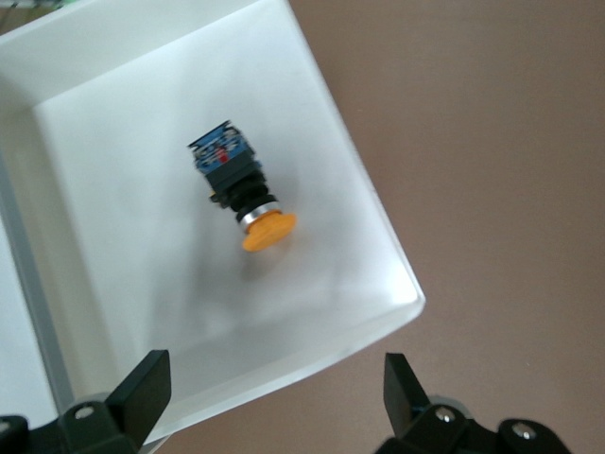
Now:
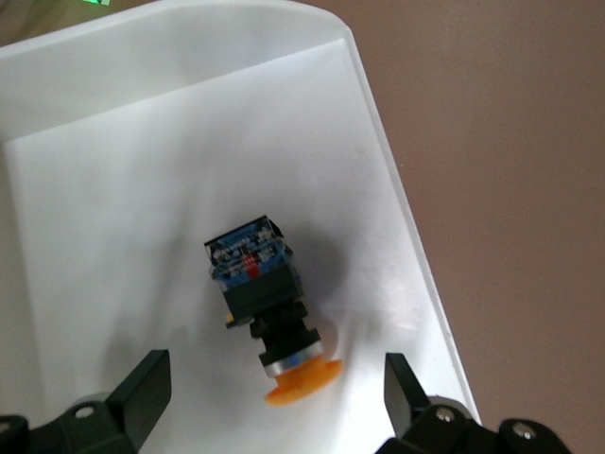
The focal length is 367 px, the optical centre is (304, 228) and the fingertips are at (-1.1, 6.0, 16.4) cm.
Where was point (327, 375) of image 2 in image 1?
[286, 222]
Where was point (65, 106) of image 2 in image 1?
[76, 68]
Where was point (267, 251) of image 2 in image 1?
[232, 143]
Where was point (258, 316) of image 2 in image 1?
[231, 189]
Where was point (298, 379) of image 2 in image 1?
[264, 226]
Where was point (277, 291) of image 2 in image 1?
[242, 168]
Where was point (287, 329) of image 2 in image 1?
[253, 195]
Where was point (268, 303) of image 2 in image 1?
[237, 177]
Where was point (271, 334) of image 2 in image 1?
[242, 200]
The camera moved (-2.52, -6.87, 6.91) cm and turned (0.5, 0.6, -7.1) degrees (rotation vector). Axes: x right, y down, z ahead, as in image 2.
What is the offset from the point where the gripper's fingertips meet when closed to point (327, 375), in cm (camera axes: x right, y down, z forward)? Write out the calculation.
Same point in image 1: (286, 222)
Lens distortion: small
Corrected for the turn = (286, 222) rotated by (-0.5, -0.6, 7.1) degrees = (283, 223)
Parallax in y = 223 - 375 = -152 px
Pixels from centre = 223 - 228 = -5 px
Depth = (focal length * move down - pixels from centre * move ahead) / parallax = (367 * (-6.87) - (-5) * 6.91) / (-152) = (-2521.29 - (-34.55)) / (-152) = -2486.74 / (-152) = 16.4 cm
Right of the camera = (x - centre x) * depth / focal length = (327 - 304) * 16.4 / 367 = 1.0 cm
Down from the camera = (y - centre y) * depth / focal length = (375 - 228) * 16.4 / 367 = 6.6 cm
Offset = (right, down, depth) - fingertips = (1.0, 6.6, 16.4) - (-1.1, 6.0, 16.4) = (2.1, 0.6, 0.0) cm
Would the fingertips close on that exact spot? maybe
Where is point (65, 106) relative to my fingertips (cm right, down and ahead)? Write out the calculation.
Same point in image 1: (76, 68)
Lens distortion: small
Corrected for the turn = (76, 68) rotated by (-0.5, -0.6, 7.1) degrees = (93, 44)
Parallax in y = 44 - 106 = -62 px
Pixels from centre = 44 - 228 = -184 px
Depth = (focal length * move down - pixels from centre * move ahead) / parallax = (367 * (-6.87) - (-184) * 6.91) / (-62) = (-2521.29 - (-1271.44)) / (-62) = -1249.85 / (-62) = 20.2 cm
Right of the camera: about -13.3 cm
Down from the camera: about -6.8 cm
Offset = (right, down, depth) - fingertips = (-13.3, -6.8, 20.2) - (-1.1, 6.0, 16.4) = (-12.2, -12.8, 3.8) cm
Would the fingertips close on that exact spot? no
